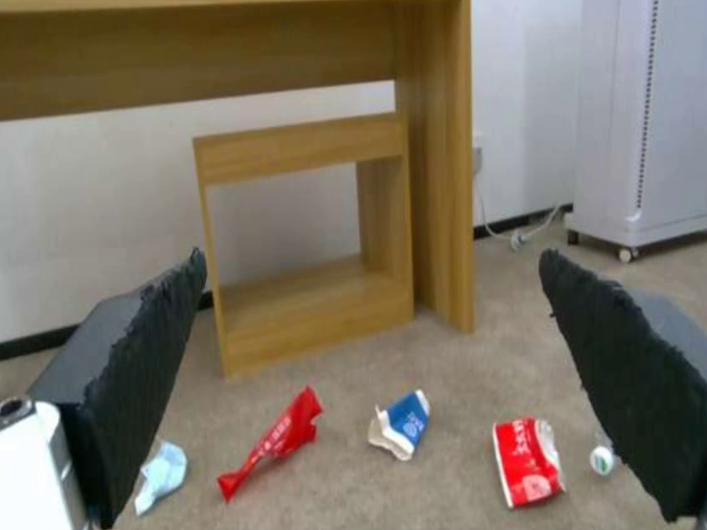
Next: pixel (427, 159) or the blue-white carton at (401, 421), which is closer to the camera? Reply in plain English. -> Pixel (427, 159) and the blue-white carton at (401, 421) differ in depth, and the closer of them is the blue-white carton at (401, 421).
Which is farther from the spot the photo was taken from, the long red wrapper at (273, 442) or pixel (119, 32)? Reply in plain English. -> Depth comparison of the long red wrapper at (273, 442) and pixel (119, 32): the farther is pixel (119, 32).
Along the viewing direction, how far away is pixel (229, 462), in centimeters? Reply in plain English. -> In this image, the depth of pixel (229, 462) is roughly 82.2 centimeters.
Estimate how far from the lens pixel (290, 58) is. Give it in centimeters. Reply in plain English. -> From where the picture was taken, pixel (290, 58) is about 122.8 centimeters away.
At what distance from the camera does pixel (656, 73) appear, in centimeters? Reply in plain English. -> Pixel (656, 73) is at a depth of 138.1 centimeters.
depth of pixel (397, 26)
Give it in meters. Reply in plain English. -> The distance from the camera to pixel (397, 26) is 1.282 meters.
